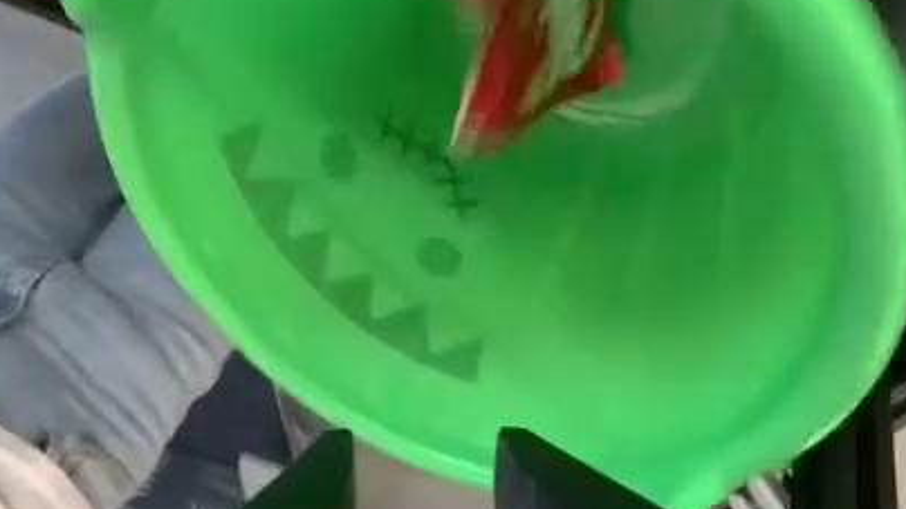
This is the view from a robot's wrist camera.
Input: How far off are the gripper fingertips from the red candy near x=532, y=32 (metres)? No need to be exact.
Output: 0.14m.
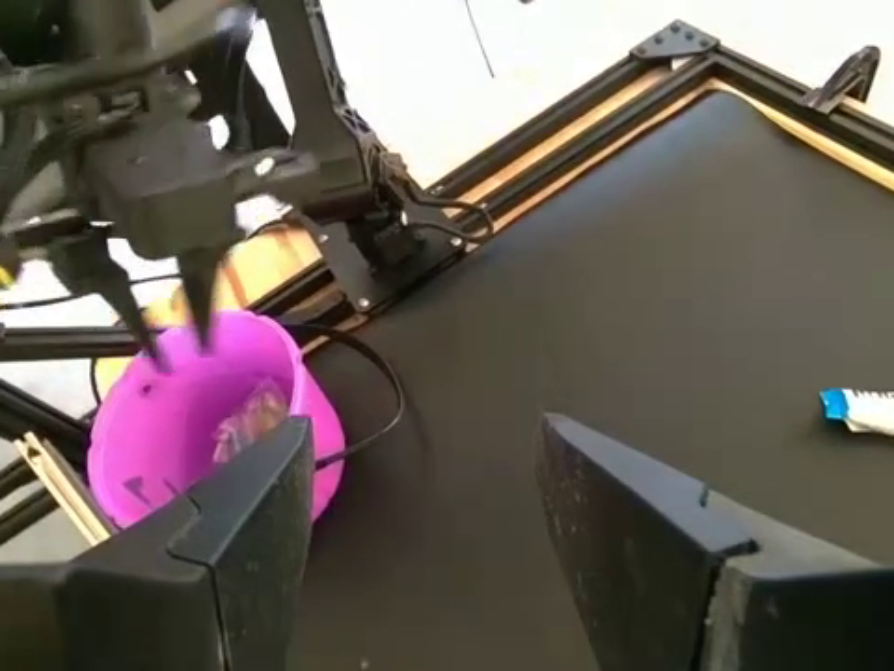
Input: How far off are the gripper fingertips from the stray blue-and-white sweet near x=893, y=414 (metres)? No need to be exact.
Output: 0.43m.
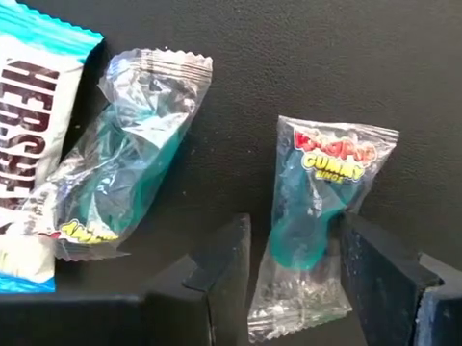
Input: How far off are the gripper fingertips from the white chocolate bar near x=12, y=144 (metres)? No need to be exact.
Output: 0.09m.
